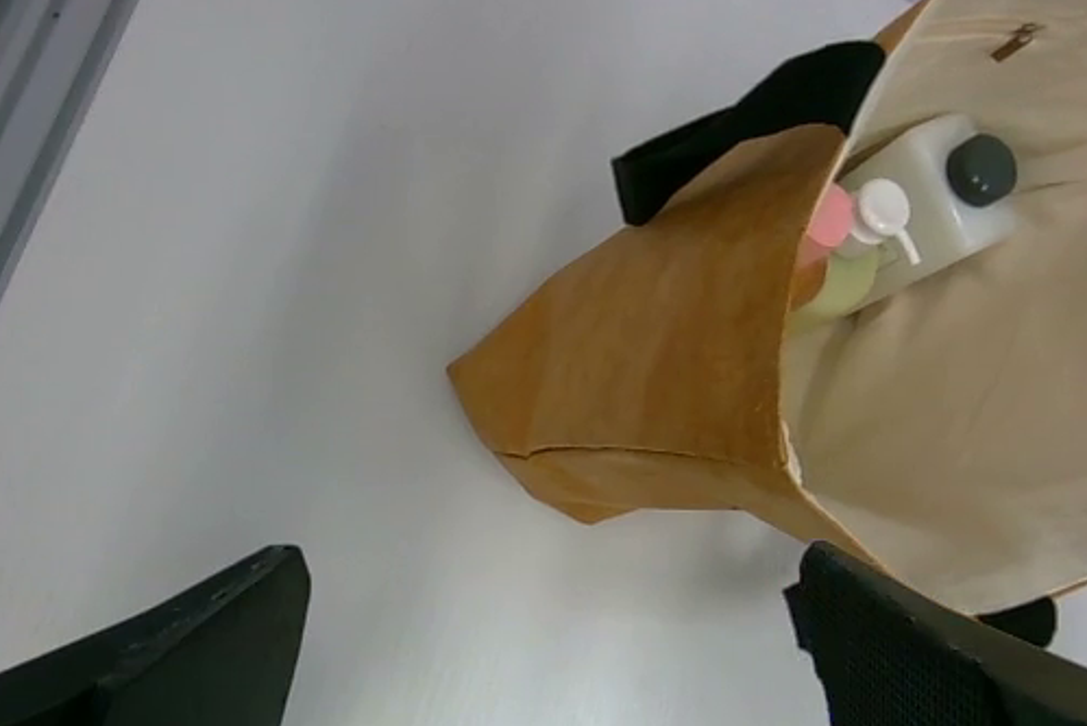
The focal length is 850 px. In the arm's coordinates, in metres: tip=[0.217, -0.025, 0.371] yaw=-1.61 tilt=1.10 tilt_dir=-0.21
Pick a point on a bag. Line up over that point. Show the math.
Bag: at (639, 365)
Spot straight below the gripper: (355, 609)
Error right in the image ≈ 0.087 m
Error up in the image ≈ 0.090 m
Image right, in the arm's axes = (cos(yaw), sin(yaw)) = (cos(-1.61), sin(-1.61)) = (-0.039, -0.999)
Image up, in the arm's axes = (-sin(yaw), cos(yaw)) = (0.999, -0.039)
Move = error right × image right + error up × image up = 0.087 × (-0.039, -0.999) + 0.090 × (0.999, -0.039) = (0.087, -0.090) m
Goal = tip + move = (0.217, -0.025) + (0.087, -0.090) = (0.304, -0.115) m
Length of the move = √(0.087² + (-0.090)²) = 0.125 m
Lined up already (within 0.02 m)? 0.125 ≥ 0.02, so no
